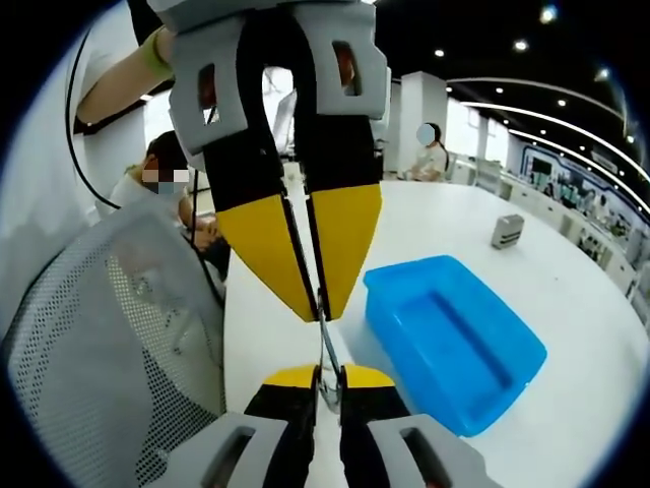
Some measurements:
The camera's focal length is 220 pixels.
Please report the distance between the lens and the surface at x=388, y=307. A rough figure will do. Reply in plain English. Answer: Measured from the camera, the surface at x=388, y=307 is 163 millimeters away.
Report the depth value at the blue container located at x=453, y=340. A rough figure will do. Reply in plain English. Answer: In this image, the depth of the blue container located at x=453, y=340 is roughly 182 millimeters.
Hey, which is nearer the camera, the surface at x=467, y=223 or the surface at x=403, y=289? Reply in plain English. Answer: Comparing the surface at x=467, y=223 with the surface at x=403, y=289, the nearer to the camera is the surface at x=403, y=289.
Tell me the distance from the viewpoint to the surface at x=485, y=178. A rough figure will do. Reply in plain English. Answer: The distance between the lens and the surface at x=485, y=178 is 2116 millimeters.
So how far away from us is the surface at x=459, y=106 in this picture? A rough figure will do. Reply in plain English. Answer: From the viewpoint of this photo, the surface at x=459, y=106 is 3490 millimeters away.
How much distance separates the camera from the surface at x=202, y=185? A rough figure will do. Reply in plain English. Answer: Seen from the camera, the surface at x=202, y=185 lies at a depth of 3488 millimeters.
